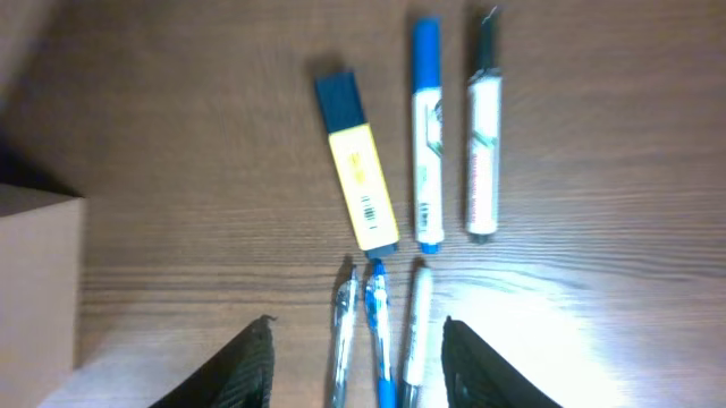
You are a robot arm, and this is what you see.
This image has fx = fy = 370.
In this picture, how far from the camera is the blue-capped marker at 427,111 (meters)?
Depth: 0.216 m.
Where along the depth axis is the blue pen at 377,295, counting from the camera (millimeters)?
The blue pen at 377,295 sits about 247 mm away.
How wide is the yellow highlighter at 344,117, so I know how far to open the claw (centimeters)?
Something like 2.6 cm.
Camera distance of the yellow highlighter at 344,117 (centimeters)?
21.3 cm from the camera.
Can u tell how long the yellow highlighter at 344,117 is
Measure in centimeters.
I make the yellow highlighter at 344,117 about 11.3 cm.
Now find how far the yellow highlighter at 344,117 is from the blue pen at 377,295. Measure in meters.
It comes to 0.118 m.
